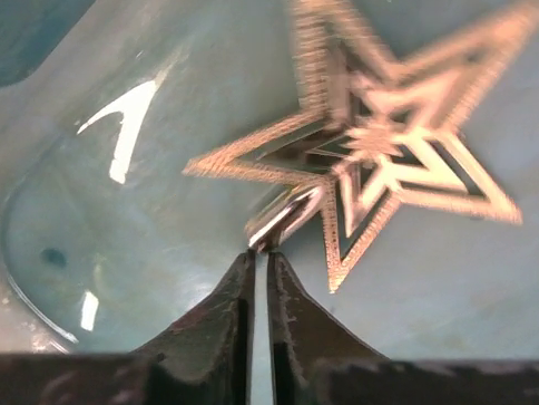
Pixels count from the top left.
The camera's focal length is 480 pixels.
Prompt: Is the star at x=370, y=141 rightward of where the gripper currently is? (yes/no)
Response: Yes

Prompt: How far is the star at x=370, y=141 in front of your fingers, counting only the gripper's forward direction? Measure in cm. Leave out the unit.
Response: 1.5

